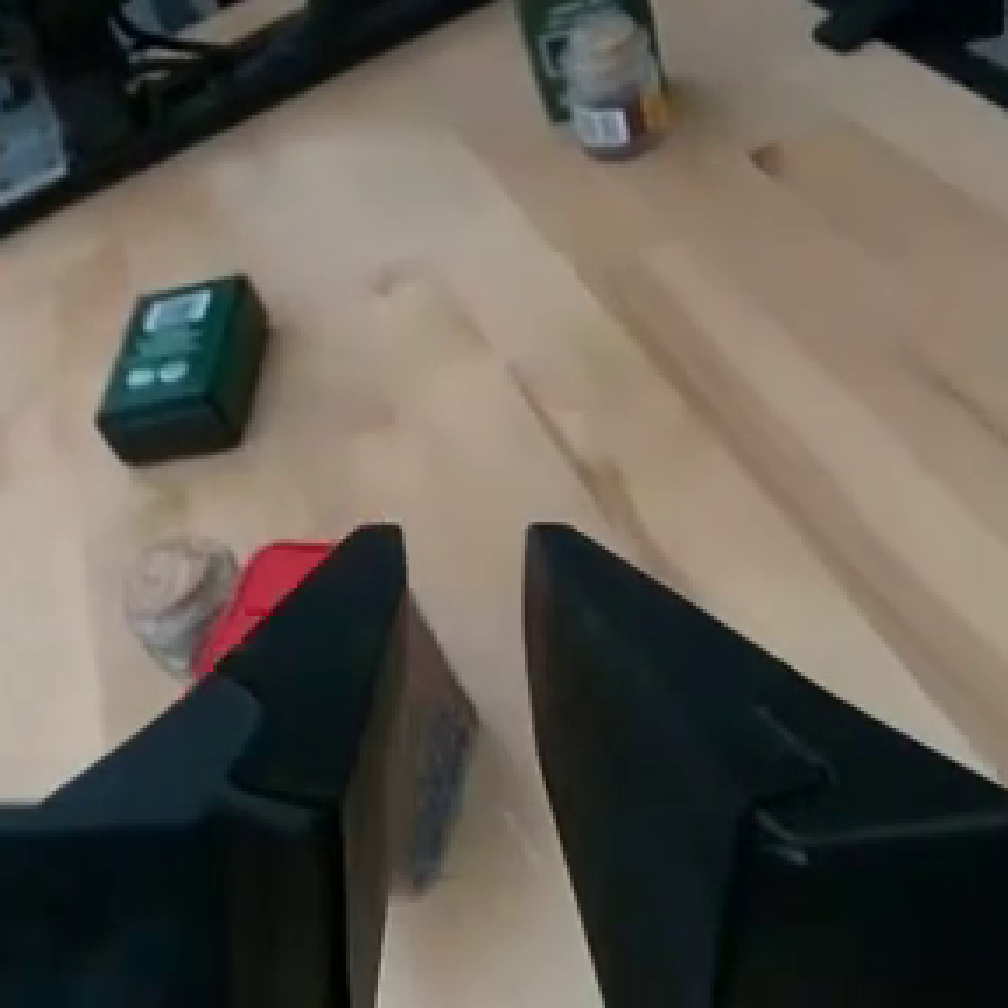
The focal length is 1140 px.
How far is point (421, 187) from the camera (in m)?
0.57
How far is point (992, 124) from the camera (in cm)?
45.7
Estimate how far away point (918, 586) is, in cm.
32.7
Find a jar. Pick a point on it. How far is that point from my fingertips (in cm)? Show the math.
Where the fingertips would meet: pixel (468, 587), depth: about 11.0 cm
Jar: pixel (614, 78), depth: about 50.4 cm
Ahead = object depth - fingertip depth = 50.4 - 11.0 = 39.4 cm
Right of the fingertips: about 10.2 cm
Down from the fingertips: about -15.7 cm
Straight-line distance = sqrt(ahead^2 + right^2 + down^2) = sqrt(39.4^2 + 10.2^2 + (-15.7)^2) = 43.6 cm
